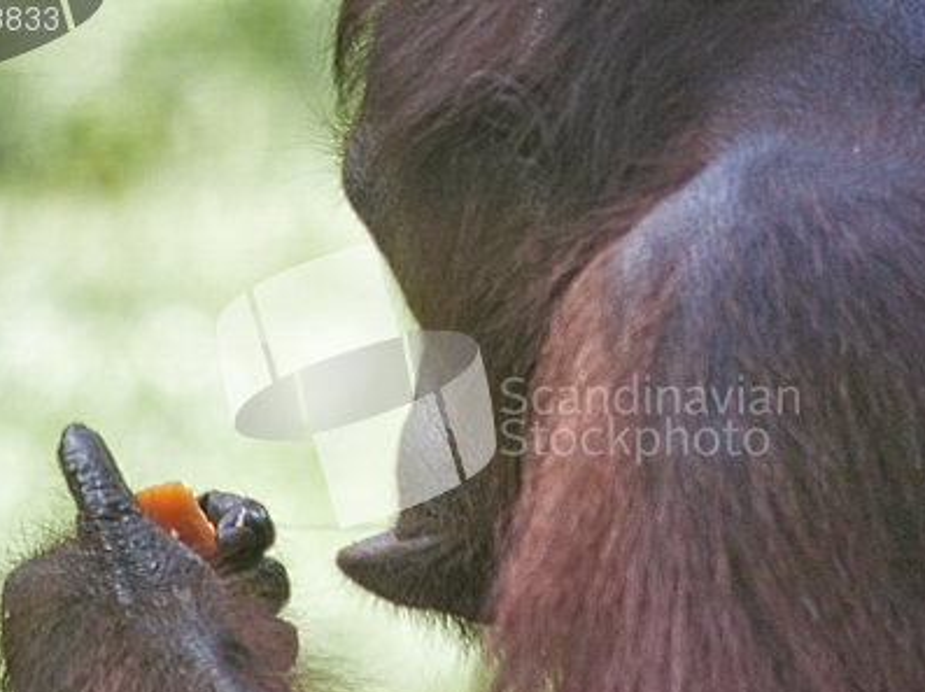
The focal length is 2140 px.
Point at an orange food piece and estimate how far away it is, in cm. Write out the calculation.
Position in the image: (180, 516)
Opposite edges: (147, 488), (215, 551)
Size in the image = √((215 − 147)² + (551 − 488)²) = 93 px
Physical size ≈ 4.0 cm
Distance = focal length × physical size / size in the image = 2140 × 4.0 / 93 = 92.0 cm
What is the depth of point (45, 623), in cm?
86.6
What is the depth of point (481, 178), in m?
0.828
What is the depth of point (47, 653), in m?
0.863
